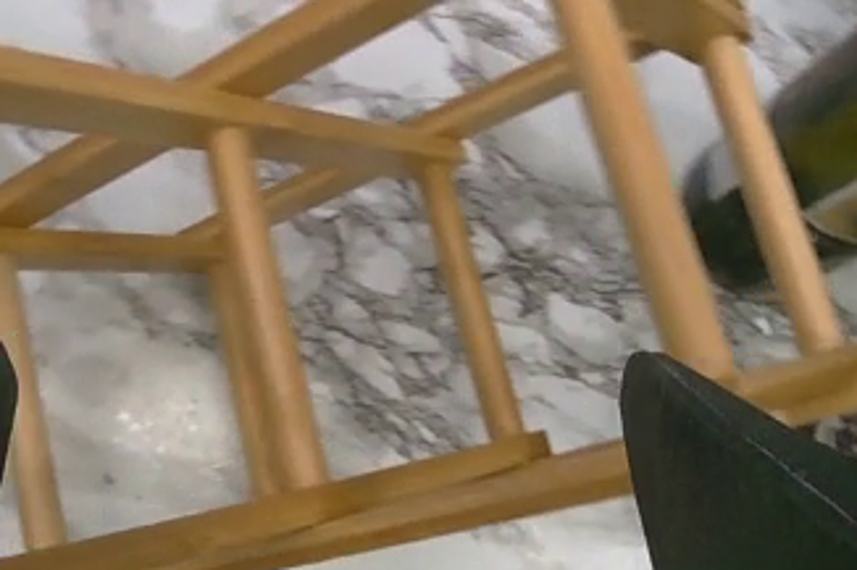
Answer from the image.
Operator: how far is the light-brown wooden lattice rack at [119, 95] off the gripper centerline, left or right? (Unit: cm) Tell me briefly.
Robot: Around 5.0cm left.
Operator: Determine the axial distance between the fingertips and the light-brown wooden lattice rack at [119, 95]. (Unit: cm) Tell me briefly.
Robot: The light-brown wooden lattice rack at [119, 95]: 9.9cm.
